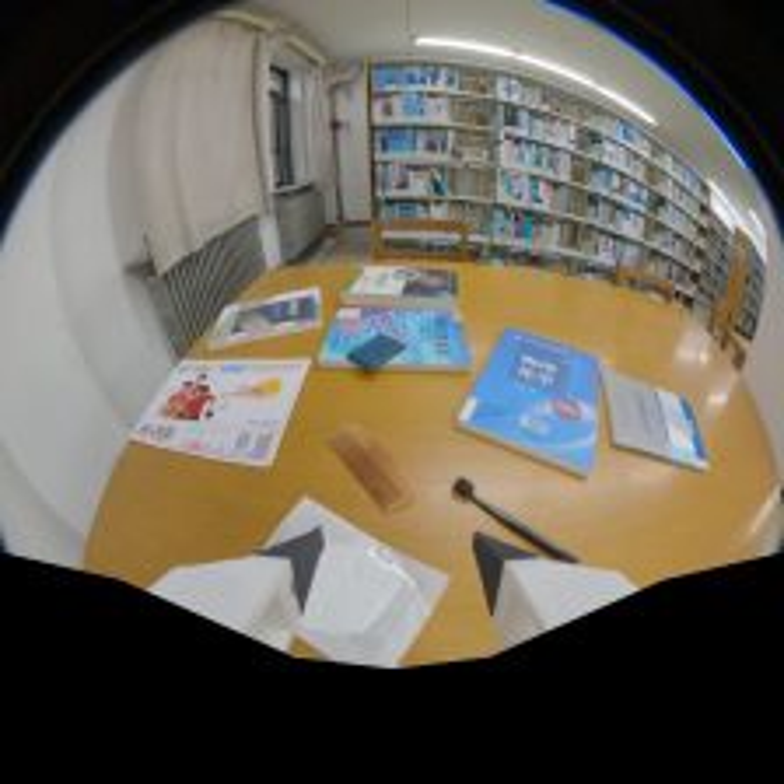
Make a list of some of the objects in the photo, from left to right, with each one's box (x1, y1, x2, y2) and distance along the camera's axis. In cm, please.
1. white magazine: [130, 360, 312, 466]; 44.5 cm
2. blue book: [318, 308, 472, 371]; 54.0 cm
3. brown wooden comb: [329, 424, 416, 511]; 36.7 cm
4. white book: [340, 266, 458, 312]; 67.0 cm
5. dark blue wallet: [346, 332, 406, 371]; 50.2 cm
6. wooden chair: [371, 217, 469, 262]; 109.9 cm
7. blue book: [455, 329, 598, 476]; 43.5 cm
8. black toothbrush: [455, 480, 578, 564]; 33.0 cm

